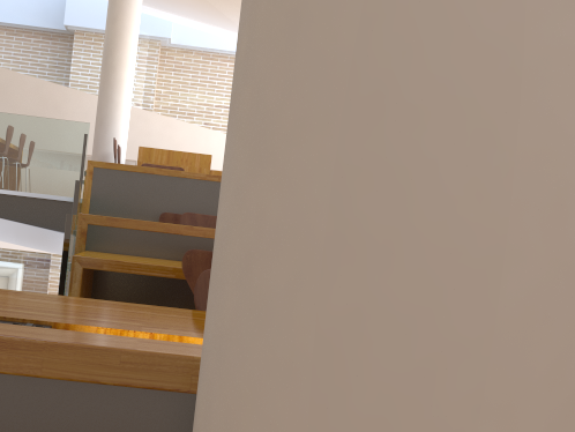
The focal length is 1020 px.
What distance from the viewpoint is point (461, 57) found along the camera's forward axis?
2.98 ft

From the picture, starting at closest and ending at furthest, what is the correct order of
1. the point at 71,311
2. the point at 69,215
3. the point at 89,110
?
the point at 71,311
the point at 69,215
the point at 89,110

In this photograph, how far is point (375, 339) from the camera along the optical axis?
2.98 feet

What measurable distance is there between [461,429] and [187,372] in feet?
1.67

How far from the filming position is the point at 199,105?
15.1 m

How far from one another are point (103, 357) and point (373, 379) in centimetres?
52

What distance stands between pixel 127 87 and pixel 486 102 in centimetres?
1238

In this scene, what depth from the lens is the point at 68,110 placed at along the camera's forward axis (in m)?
14.7

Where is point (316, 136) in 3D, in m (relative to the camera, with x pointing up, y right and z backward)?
(0.07, 0.03, -0.94)

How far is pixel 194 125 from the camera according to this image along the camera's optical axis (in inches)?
587

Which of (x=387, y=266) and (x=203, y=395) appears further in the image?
(x=203, y=395)

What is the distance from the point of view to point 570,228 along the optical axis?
936 mm

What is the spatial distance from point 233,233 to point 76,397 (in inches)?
17.1

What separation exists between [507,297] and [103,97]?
1238 cm

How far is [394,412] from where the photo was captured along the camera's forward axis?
2.95 feet

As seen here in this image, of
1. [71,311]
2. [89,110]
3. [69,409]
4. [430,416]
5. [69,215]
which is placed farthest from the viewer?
[89,110]

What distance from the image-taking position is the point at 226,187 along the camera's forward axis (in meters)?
1.05

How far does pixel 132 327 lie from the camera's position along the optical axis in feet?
5.23

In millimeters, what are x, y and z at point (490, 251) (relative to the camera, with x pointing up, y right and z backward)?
(-31, 176, -907)

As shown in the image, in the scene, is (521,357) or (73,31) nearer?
(521,357)

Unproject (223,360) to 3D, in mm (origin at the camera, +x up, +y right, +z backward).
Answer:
(-144, -63, -1007)

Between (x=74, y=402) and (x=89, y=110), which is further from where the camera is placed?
(x=89, y=110)

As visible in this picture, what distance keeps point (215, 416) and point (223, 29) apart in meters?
14.5
